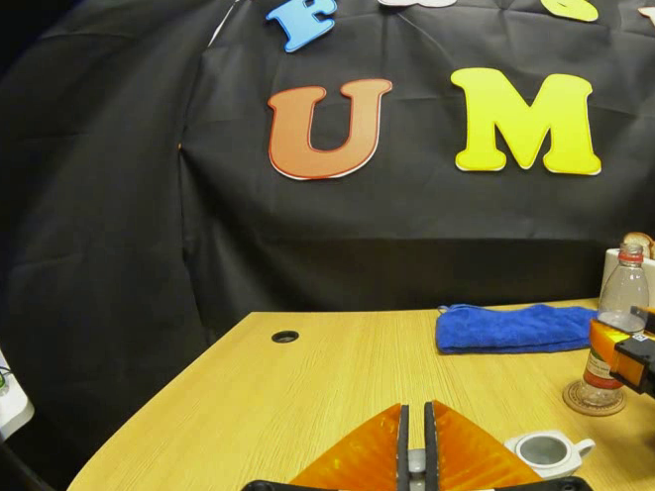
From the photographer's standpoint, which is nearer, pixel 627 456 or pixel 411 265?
pixel 627 456

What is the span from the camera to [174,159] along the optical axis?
0.75 metres

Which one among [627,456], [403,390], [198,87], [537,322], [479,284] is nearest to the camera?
[627,456]

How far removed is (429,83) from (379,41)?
0.23m

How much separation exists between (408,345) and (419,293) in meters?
0.20

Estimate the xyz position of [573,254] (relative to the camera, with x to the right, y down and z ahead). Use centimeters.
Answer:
(53.3, 1.1, 54.5)

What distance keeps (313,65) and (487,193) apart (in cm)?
59.2

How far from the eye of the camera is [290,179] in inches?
28.54

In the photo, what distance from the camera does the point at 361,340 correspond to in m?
0.55

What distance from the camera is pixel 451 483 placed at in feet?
0.21

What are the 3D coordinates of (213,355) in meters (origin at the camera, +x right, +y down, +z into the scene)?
(-0.213, 0.208, 0.507)

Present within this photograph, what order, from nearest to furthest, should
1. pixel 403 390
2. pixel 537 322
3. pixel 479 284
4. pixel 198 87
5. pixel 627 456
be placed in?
pixel 627 456 → pixel 403 390 → pixel 537 322 → pixel 479 284 → pixel 198 87

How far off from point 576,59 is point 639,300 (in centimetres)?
74.1

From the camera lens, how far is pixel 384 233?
0.67m

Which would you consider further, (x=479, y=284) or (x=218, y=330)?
(x=218, y=330)

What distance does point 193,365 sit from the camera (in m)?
0.47

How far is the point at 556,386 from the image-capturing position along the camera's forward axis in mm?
296

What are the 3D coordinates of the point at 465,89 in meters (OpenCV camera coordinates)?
(0.281, -0.420, 0.599)

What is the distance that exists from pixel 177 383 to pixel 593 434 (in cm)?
55.3

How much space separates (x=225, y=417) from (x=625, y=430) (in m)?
0.47

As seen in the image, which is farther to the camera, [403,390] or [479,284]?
[479,284]

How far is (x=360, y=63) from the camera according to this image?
698 mm

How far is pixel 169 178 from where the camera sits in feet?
2.42
